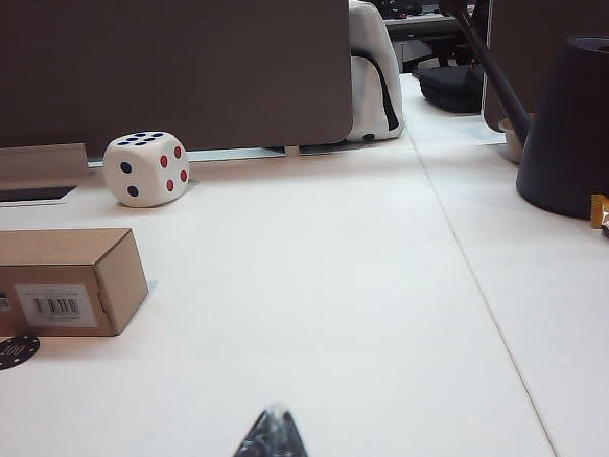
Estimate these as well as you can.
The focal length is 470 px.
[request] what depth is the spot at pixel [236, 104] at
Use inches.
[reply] Its depth is about 29.3 inches.
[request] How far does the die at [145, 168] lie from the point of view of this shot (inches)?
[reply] It's about 23.9 inches away.
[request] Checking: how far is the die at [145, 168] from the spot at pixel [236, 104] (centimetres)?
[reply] Around 20.5 centimetres.
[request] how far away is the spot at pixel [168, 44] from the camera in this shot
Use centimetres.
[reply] 70.9 centimetres.
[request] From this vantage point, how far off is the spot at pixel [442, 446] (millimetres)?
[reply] 273 millimetres.
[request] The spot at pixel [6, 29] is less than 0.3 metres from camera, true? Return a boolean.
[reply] False
